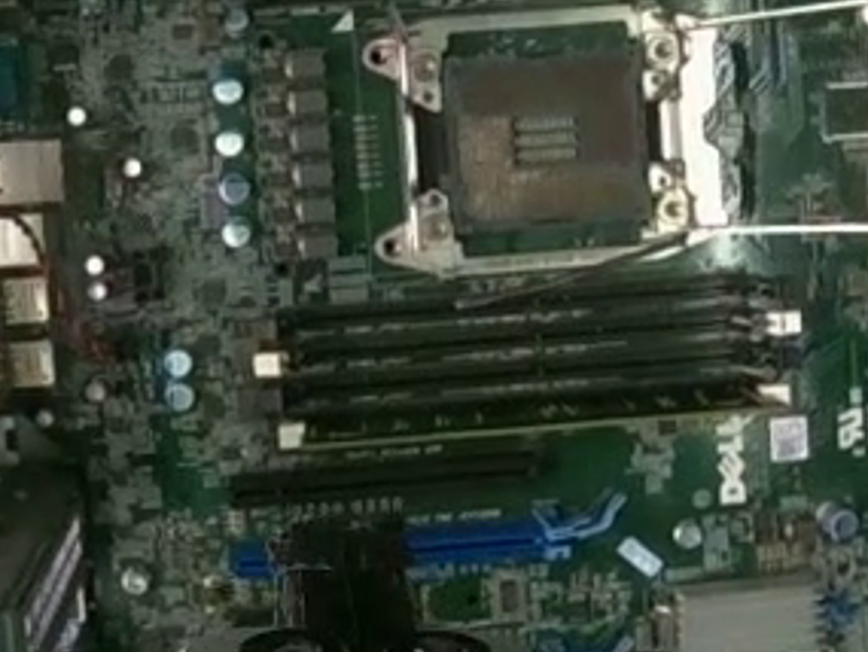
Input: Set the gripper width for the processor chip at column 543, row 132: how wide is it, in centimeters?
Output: 5.8
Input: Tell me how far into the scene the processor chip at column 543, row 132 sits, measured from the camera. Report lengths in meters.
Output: 0.351
